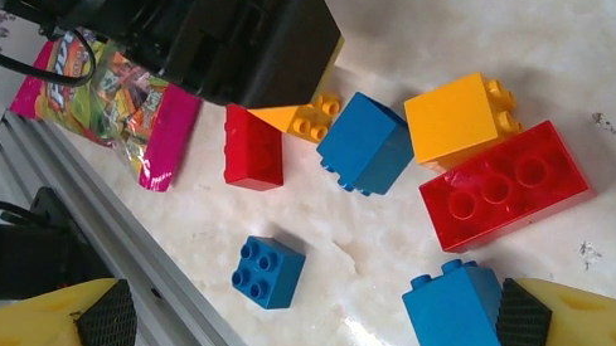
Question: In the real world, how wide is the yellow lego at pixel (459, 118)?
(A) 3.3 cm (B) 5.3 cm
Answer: (A) 3.3 cm

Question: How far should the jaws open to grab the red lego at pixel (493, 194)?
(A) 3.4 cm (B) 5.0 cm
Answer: (A) 3.4 cm

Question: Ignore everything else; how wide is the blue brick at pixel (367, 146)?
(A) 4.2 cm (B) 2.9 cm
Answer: (A) 4.2 cm

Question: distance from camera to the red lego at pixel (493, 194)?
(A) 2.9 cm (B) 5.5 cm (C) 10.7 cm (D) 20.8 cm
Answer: (D) 20.8 cm

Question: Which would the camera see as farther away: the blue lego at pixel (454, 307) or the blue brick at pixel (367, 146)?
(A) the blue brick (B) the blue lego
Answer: (A) the blue brick

